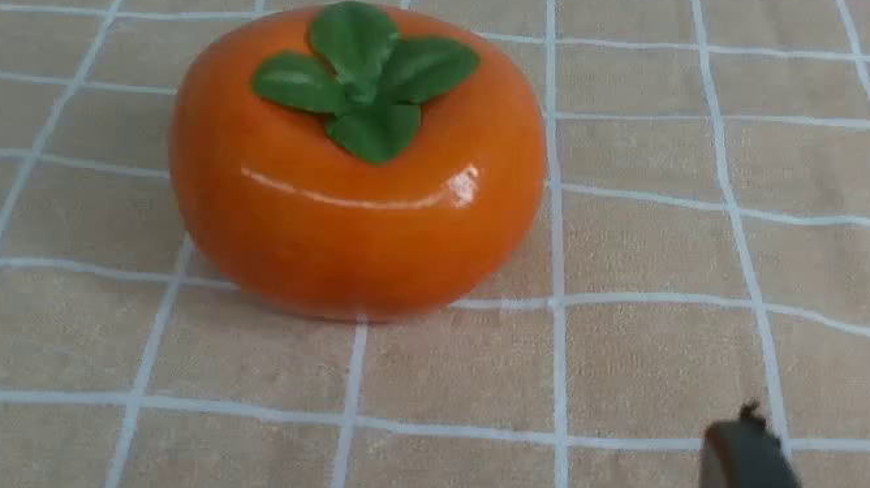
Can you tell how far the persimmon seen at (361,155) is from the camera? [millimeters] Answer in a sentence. Relative to the camera, the persimmon seen at (361,155) sits at a depth of 251 mm.
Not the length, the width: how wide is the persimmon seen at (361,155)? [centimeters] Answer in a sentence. A grasp on the persimmon seen at (361,155) requires a jaw opening of about 8.5 cm.
